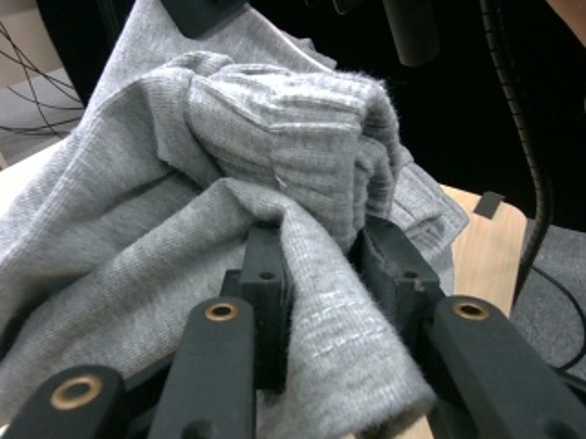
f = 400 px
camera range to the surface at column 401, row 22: 0.229 meters
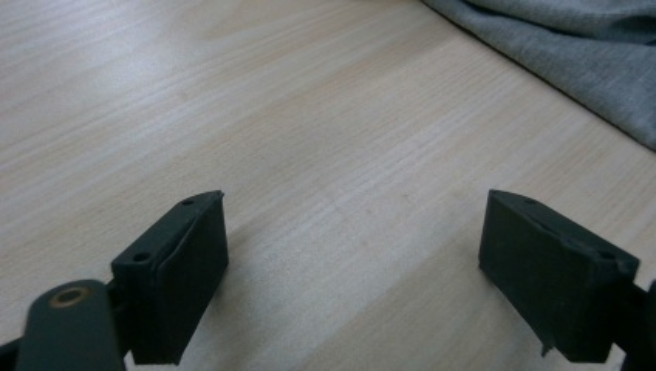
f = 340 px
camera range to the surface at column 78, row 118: 0.125 meters
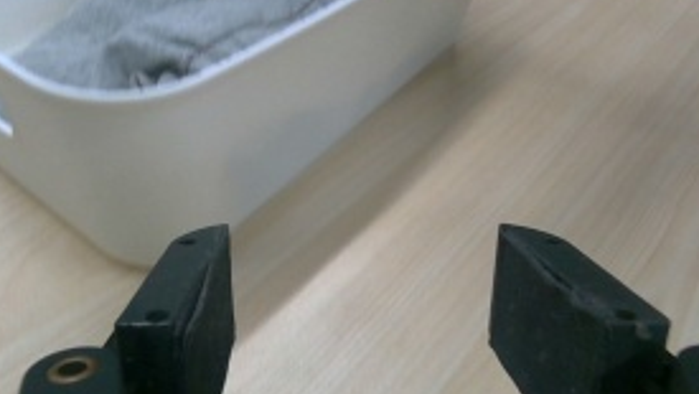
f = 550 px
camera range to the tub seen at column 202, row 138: 0.179 meters
